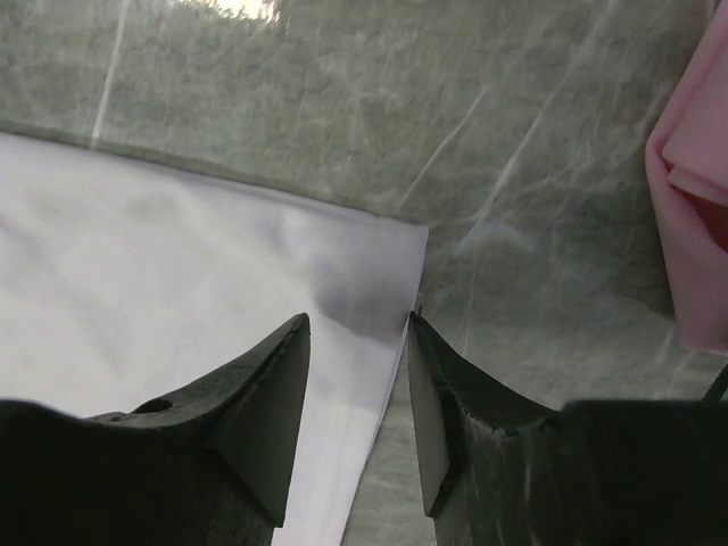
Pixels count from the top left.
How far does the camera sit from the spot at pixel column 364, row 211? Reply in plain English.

Maybe 14.4 centimeters.

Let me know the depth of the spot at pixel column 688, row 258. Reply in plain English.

Somewhere near 12.8 centimeters.

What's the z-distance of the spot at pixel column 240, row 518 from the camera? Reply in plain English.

Somewhere near 7.8 centimeters.

